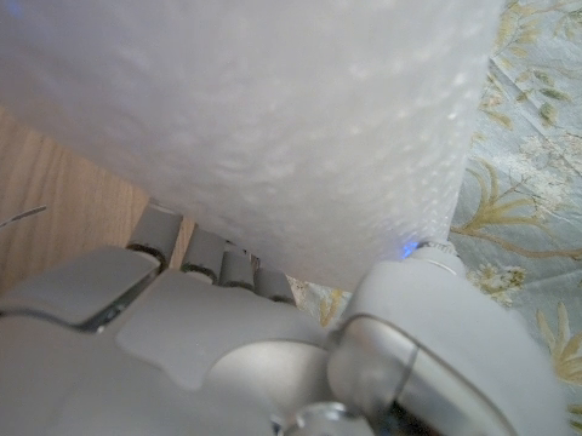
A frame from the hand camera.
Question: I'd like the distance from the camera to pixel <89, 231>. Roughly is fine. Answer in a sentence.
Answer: The scene depth at pixel <89, 231> is 18 cm.

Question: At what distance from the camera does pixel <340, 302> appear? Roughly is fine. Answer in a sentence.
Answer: Pixel <340, 302> is at a depth of 50 cm.

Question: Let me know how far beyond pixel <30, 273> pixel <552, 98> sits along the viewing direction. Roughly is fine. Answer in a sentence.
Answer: In this image, pixel <552, 98> is behind pixel <30, 273> by roughly 38 cm.

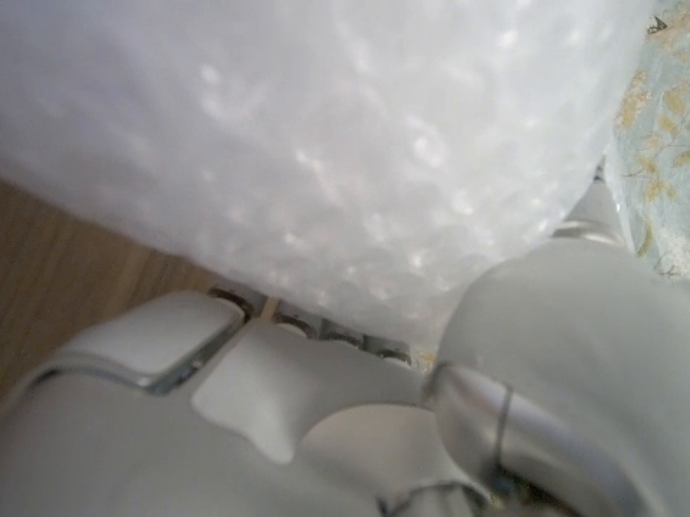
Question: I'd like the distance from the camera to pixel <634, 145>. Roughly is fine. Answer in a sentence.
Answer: The scene depth at pixel <634, 145> is 41 cm.

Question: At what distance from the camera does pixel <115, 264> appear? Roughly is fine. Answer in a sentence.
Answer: Pixel <115, 264> is at a depth of 21 cm.

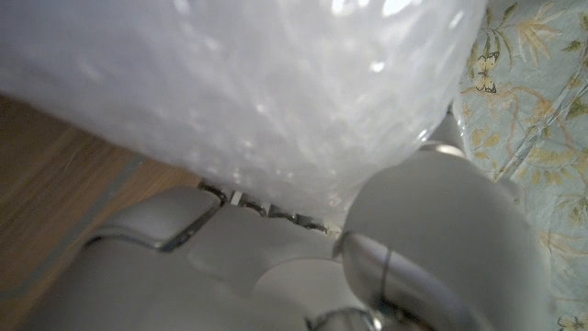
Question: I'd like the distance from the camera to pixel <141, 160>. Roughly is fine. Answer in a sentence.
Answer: The scene depth at pixel <141, 160> is 30 cm.

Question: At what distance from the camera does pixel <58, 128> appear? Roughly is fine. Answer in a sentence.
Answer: Pixel <58, 128> is at a depth of 20 cm.

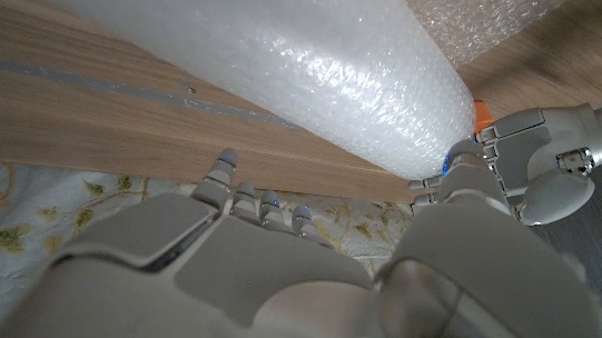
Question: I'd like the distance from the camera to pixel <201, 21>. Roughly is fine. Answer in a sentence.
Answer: The scene depth at pixel <201, 21> is 12 cm.

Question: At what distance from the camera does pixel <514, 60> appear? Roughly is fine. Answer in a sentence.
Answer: Pixel <514, 60> is at a depth of 30 cm.

